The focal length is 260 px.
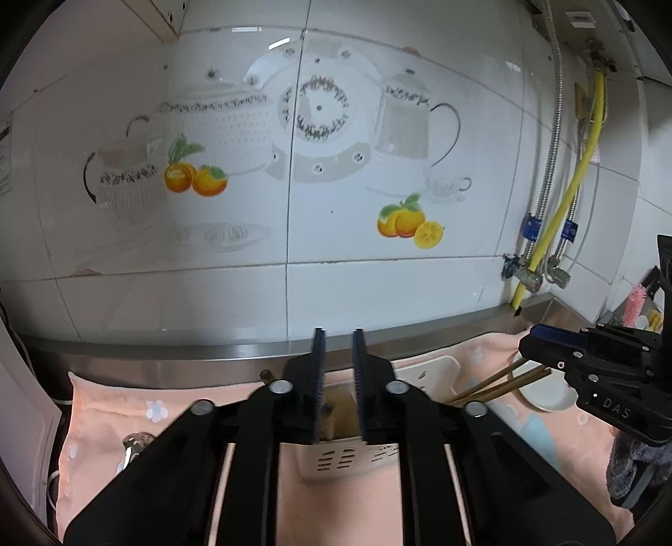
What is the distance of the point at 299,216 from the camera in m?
0.254

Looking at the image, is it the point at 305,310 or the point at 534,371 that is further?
the point at 305,310

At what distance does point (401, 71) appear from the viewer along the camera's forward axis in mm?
206

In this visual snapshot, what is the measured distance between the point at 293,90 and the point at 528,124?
0.354 m

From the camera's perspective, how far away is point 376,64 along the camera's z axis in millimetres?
198

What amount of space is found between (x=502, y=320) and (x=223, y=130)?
53.5cm

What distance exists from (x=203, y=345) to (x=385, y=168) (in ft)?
0.990

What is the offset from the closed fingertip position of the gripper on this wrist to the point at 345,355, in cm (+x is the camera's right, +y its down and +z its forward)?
(0.9, 7.7, 19.9)

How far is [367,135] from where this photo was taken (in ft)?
0.766

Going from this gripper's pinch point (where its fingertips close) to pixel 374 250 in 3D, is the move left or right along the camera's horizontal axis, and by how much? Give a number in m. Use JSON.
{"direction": "right", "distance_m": 0.042}

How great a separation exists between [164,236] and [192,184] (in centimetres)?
6.2

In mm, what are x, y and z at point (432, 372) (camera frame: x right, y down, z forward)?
(112, 121, 279)

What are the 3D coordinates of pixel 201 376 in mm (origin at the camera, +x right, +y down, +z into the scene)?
(-174, 133, 276)

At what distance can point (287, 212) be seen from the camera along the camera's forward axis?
249 mm

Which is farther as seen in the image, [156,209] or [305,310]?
[305,310]

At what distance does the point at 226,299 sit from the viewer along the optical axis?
0.272 metres

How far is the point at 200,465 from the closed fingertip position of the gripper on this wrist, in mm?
96

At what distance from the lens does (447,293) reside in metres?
0.373

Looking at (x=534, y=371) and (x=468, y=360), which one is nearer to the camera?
(x=534, y=371)

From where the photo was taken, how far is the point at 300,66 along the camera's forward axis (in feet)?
0.597

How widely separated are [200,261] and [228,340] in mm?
112

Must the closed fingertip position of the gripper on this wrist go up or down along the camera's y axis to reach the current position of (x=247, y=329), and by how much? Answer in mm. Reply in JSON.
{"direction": "down", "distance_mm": 36}

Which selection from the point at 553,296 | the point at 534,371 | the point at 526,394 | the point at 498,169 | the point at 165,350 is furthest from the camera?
the point at 553,296

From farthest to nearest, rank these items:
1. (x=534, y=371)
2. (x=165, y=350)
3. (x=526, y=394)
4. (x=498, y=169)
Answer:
(x=526, y=394), (x=498, y=169), (x=165, y=350), (x=534, y=371)

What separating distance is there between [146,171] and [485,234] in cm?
43.8

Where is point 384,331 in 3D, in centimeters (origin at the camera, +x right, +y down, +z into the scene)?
(6.6, 8.5, 35.9)

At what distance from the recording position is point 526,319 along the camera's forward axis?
1.549 ft
